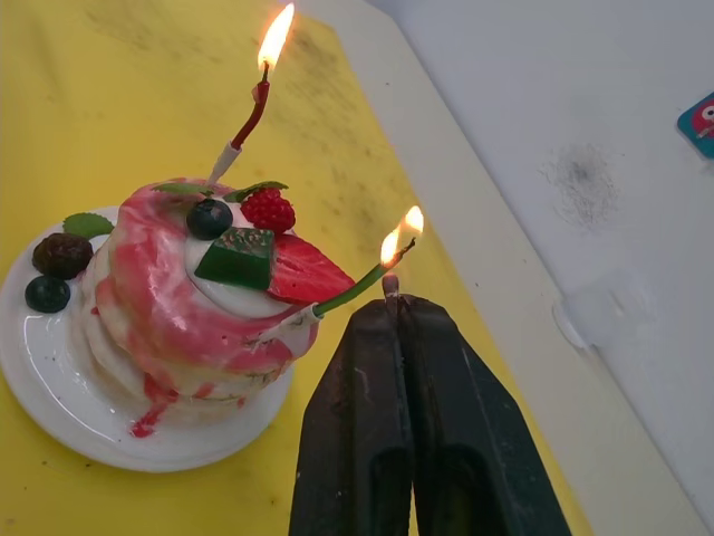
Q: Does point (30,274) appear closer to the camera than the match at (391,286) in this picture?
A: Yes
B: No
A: B
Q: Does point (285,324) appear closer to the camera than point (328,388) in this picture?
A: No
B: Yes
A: A
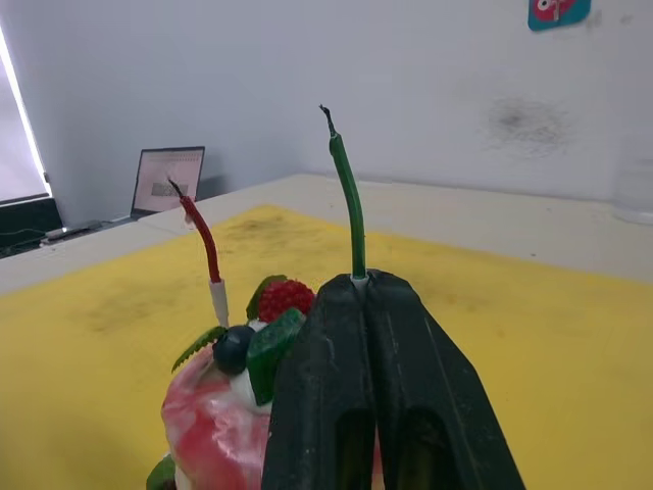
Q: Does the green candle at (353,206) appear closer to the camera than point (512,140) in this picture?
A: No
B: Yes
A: B
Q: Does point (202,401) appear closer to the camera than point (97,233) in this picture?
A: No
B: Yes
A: B
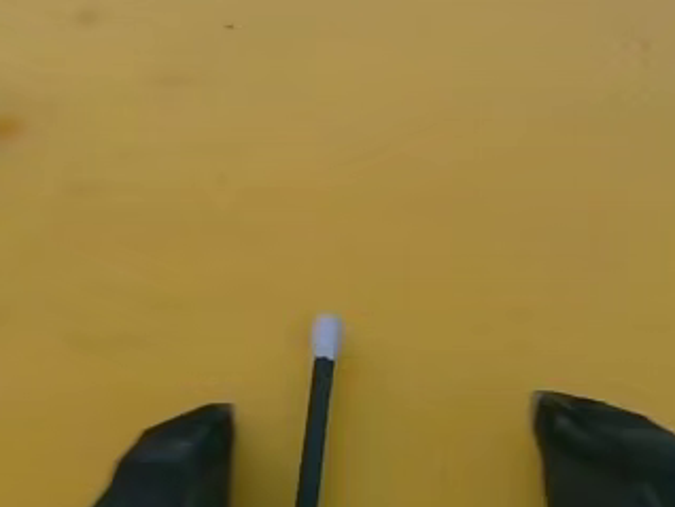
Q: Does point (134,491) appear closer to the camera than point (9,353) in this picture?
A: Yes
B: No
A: A
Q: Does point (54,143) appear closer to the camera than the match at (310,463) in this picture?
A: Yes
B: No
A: B
